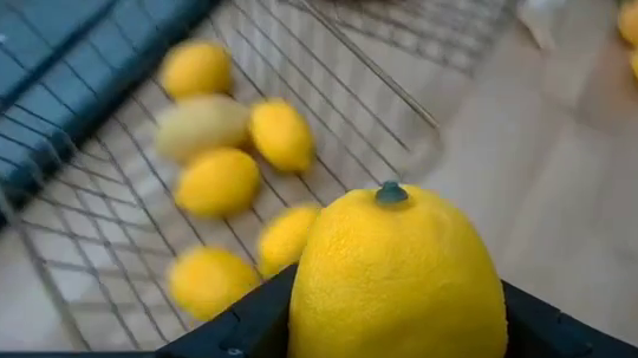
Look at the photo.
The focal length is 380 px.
What's the actual width across the yellow lemon at (220, 179)? Reply in plain English.
Something like 6.5 centimeters.
Which sits in front relative to the camera, the yellow lemon at (220, 179) or the lemon basket at (70, 177)? Reply in plain English.
The yellow lemon is in front.
How far from the lemon basket at (70, 177) is the yellow lemon at (220, 179)? Reply in plain English.
Straight line: 17.5 centimeters.
